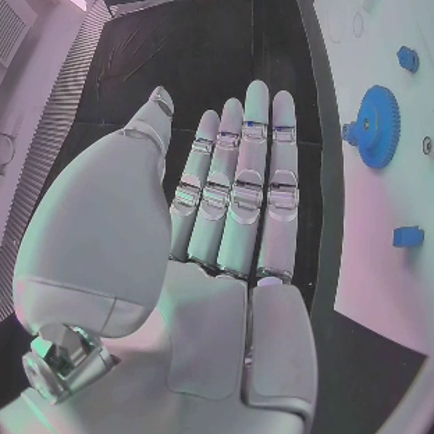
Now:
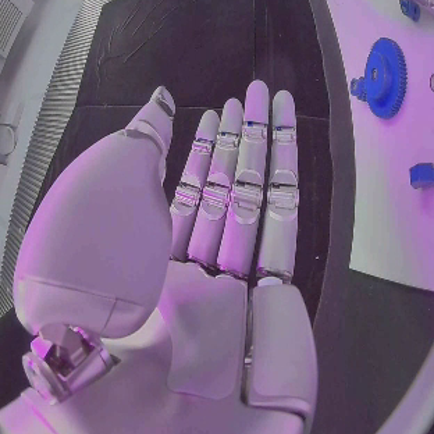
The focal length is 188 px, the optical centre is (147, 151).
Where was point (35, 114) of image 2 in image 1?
[34, 126]
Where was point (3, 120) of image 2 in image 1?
[2, 129]
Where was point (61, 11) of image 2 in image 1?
[64, 26]
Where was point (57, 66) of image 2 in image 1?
[58, 80]
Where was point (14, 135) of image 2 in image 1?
[12, 145]
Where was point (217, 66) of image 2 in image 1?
[215, 89]
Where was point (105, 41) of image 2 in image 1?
[105, 58]
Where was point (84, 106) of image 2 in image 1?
[82, 122]
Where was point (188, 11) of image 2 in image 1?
[187, 34]
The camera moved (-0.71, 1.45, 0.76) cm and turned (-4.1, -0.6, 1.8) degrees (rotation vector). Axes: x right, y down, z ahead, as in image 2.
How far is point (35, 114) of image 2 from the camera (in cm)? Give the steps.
In image 1: (34, 126)
Lens distortion: too large to triangulate
Depth by eye: about 161.5 cm
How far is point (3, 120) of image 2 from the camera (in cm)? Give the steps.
In image 1: (2, 129)
Lens distortion: too large to triangulate
Depth by eye: about 177.6 cm
